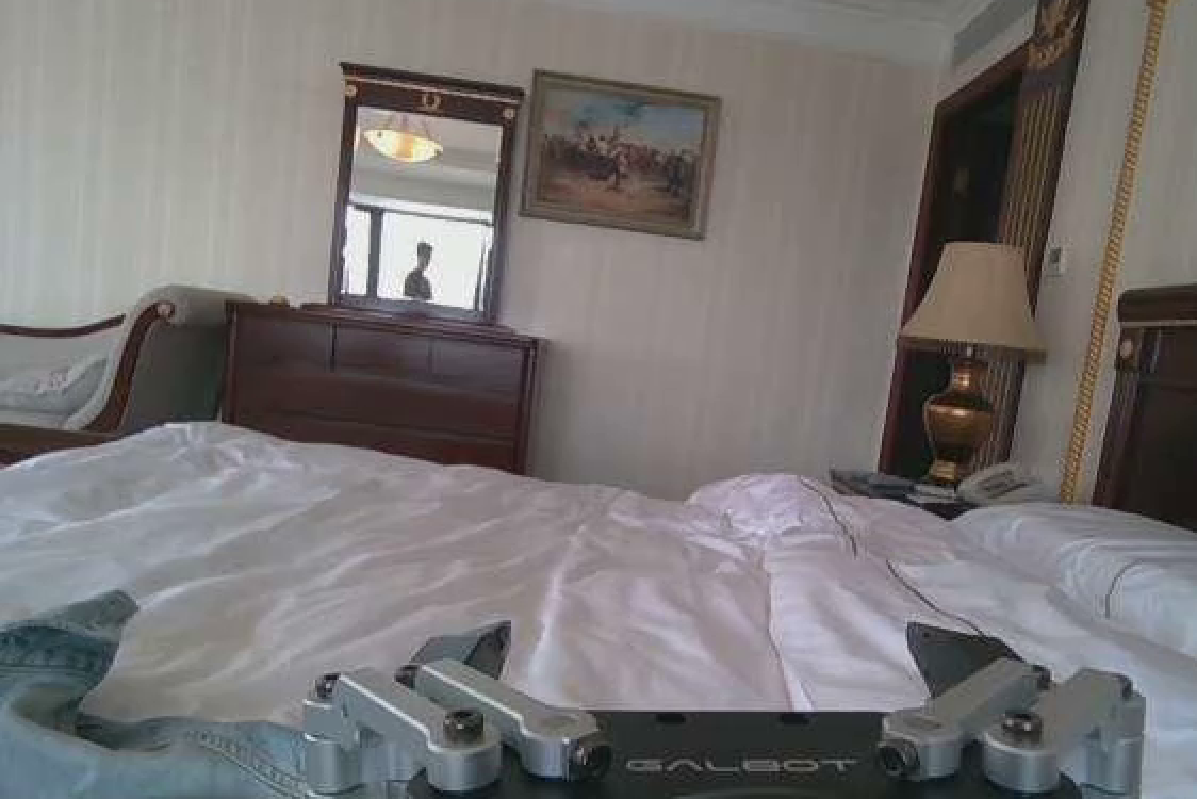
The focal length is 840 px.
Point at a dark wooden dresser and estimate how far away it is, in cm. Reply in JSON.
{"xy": [433, 388], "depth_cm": 315.6}
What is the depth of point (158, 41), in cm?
334.8
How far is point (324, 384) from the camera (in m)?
3.120
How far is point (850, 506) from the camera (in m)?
1.497
